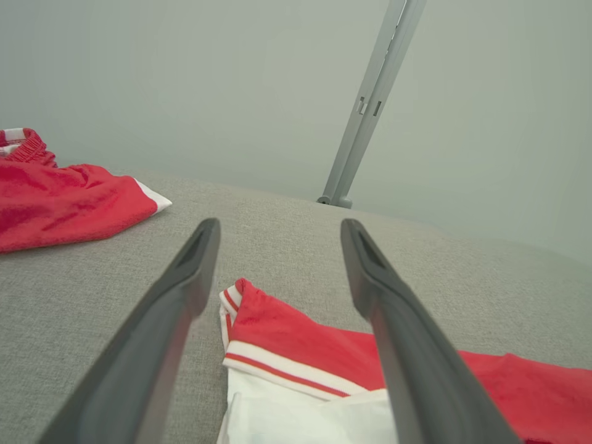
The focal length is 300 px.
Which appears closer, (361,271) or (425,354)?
(425,354)

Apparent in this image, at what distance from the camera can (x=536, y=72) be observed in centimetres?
59.8

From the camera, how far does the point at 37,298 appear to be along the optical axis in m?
0.201

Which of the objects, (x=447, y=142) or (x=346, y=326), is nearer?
(x=346, y=326)

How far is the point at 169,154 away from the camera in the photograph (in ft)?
1.967

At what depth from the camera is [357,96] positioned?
58.0 centimetres

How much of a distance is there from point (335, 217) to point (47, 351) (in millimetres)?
338

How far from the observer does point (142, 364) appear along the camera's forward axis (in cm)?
6.0

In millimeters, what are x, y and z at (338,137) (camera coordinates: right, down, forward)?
(86, -174, 619)

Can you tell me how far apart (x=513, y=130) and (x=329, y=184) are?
40.6 cm

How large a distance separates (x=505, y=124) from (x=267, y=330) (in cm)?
68.9

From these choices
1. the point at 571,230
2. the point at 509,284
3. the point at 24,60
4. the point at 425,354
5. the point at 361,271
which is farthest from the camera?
the point at 571,230

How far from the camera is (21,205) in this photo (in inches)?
8.57

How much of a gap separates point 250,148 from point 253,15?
233 millimetres

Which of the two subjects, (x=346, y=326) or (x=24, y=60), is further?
(x=24, y=60)

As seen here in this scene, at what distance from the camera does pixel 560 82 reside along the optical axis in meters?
0.614

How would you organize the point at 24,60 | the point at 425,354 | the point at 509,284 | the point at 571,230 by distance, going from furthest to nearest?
1. the point at 571,230
2. the point at 24,60
3. the point at 509,284
4. the point at 425,354

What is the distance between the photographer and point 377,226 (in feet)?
1.420

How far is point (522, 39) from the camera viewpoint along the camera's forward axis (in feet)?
1.843

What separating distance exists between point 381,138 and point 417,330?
61.3cm

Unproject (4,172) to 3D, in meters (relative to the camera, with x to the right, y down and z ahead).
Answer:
(-0.260, -0.044, 0.238)

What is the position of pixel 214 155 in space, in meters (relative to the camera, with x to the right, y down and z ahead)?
(-0.169, -0.138, 0.610)

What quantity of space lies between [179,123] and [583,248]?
110.2 cm
